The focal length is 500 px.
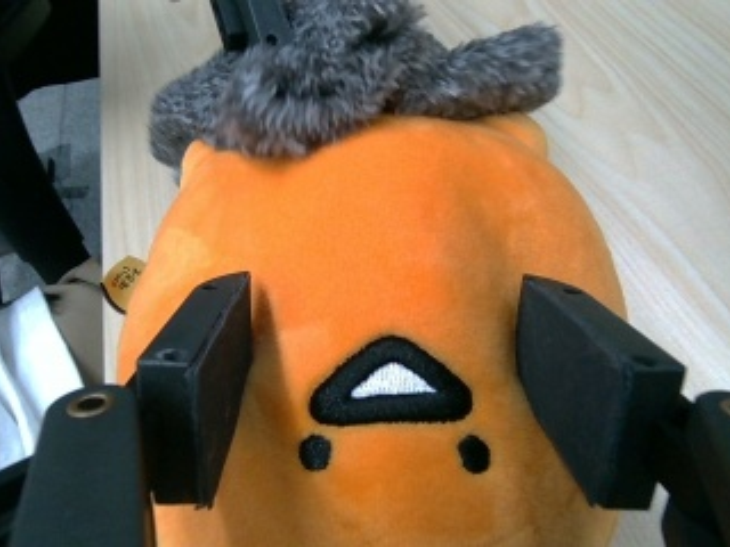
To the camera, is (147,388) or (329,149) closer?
(147,388)

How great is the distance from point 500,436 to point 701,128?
0.670ft

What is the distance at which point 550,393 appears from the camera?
86 mm

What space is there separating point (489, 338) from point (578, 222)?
0.137 ft

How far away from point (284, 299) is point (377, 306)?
1.8 centimetres

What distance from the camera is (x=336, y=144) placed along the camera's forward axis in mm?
115

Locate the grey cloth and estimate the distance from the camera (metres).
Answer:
(354,62), 0.125 metres

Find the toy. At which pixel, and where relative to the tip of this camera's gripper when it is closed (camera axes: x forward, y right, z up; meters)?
(388, 297), offset (-0.021, 0.002, 0.002)

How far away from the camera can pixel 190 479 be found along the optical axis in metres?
0.068

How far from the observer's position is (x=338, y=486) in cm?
8.5

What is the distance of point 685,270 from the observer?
190mm

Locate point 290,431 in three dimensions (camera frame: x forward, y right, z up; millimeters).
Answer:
(90, -14, -29)

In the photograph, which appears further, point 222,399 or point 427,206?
point 427,206

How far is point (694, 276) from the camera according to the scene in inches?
7.40

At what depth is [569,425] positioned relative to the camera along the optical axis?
80mm

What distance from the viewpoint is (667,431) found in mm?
68

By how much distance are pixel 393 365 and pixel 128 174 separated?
9.13 inches

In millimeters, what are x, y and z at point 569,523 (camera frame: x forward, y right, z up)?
(89, 36, -44)

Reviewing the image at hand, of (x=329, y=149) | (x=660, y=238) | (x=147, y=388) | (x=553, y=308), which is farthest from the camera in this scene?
(x=660, y=238)
